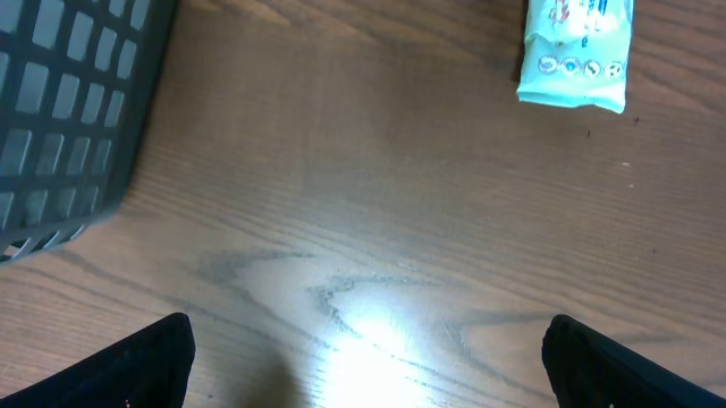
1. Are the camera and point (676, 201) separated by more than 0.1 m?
Yes.
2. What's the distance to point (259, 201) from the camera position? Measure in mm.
310 mm.
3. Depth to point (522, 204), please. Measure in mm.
296 mm.
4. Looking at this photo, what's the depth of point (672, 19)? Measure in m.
0.280 m.
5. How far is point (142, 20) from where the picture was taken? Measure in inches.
10.3 in.
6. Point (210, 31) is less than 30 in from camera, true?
Yes.
